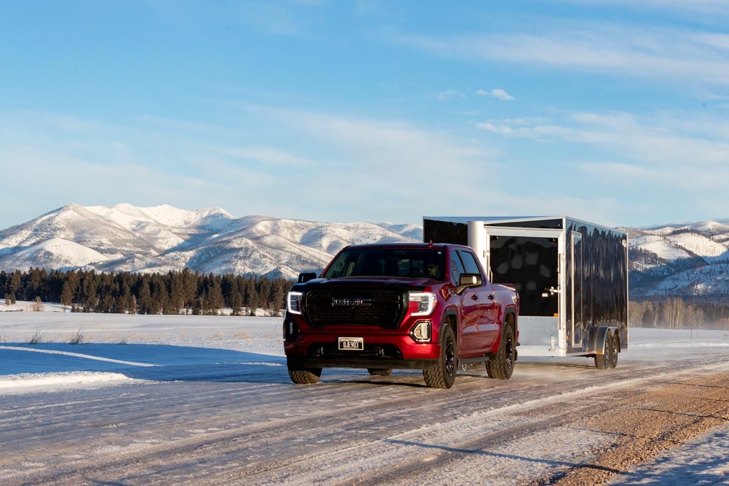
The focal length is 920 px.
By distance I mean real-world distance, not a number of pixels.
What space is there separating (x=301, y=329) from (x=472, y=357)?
9.68 feet

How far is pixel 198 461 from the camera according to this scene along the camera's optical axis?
23.4 feet

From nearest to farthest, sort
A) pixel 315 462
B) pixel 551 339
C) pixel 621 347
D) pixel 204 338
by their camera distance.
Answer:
pixel 315 462 → pixel 551 339 → pixel 621 347 → pixel 204 338

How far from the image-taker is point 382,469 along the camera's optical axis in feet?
22.6

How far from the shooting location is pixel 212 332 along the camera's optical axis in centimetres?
4228

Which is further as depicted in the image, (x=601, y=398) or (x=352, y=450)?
(x=601, y=398)

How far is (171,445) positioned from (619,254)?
15796mm

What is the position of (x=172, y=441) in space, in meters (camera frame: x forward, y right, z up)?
(8.03, -1.67, -1.73)

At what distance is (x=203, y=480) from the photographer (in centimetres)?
640

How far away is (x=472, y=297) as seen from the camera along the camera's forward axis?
1434 cm

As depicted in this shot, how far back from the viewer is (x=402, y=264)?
1430 cm

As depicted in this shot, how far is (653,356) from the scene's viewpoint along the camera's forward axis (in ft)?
89.0

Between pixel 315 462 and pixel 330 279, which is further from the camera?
pixel 330 279

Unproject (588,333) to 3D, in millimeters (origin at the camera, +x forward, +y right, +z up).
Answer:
(18469, 4493, -1806)

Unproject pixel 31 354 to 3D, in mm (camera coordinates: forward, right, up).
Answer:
(19625, -7074, -2371)

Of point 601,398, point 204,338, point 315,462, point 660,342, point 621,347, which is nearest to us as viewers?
point 315,462

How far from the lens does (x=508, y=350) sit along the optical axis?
16.0m

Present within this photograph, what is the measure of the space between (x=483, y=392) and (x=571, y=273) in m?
5.09

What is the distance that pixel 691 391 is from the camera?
45.5 feet

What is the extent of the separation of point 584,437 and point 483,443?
3.61 ft

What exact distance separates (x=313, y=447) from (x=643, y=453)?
2.78 m

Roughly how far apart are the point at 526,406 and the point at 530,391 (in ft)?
7.05

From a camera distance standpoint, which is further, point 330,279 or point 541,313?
point 541,313
